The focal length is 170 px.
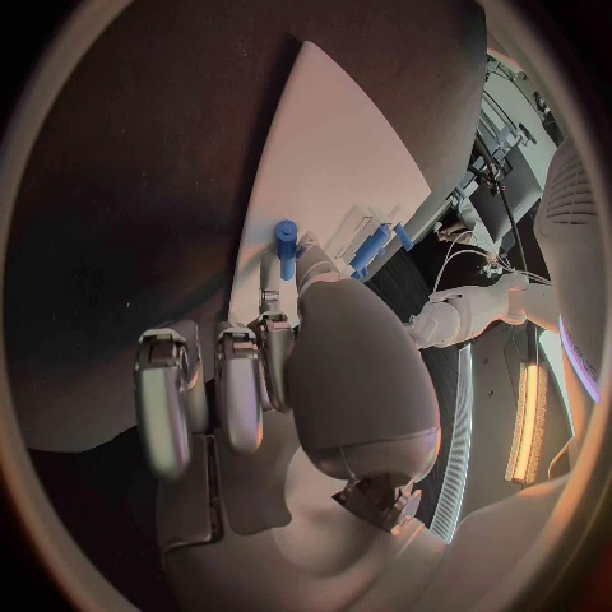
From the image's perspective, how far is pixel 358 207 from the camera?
0.477ft

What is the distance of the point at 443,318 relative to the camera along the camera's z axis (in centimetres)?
30.9

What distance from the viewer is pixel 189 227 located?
7.1 cm

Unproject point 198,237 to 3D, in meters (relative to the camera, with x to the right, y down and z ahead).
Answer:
(-0.054, -0.029, 0.079)

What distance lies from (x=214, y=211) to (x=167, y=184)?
0.088ft

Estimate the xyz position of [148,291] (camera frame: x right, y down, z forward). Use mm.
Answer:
(-89, -7, 78)

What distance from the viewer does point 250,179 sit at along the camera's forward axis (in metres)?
0.072

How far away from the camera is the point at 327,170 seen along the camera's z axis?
92 millimetres

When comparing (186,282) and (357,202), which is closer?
(186,282)

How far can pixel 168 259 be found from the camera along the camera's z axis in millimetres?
75

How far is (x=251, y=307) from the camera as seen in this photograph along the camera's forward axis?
0.587ft

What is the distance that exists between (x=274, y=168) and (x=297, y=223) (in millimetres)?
48

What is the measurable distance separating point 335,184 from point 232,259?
82 millimetres

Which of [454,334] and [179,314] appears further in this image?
[454,334]

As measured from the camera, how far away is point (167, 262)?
0.075m

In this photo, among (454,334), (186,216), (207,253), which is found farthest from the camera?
(454,334)

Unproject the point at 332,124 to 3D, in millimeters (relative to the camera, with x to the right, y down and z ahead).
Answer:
(16, -72, 67)

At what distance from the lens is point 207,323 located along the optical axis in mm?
148

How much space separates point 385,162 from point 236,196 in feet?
0.400

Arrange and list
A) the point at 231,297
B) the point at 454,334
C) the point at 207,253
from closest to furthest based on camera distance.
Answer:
1. the point at 207,253
2. the point at 231,297
3. the point at 454,334

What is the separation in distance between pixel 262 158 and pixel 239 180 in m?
0.013

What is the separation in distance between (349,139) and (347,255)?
12.4 centimetres
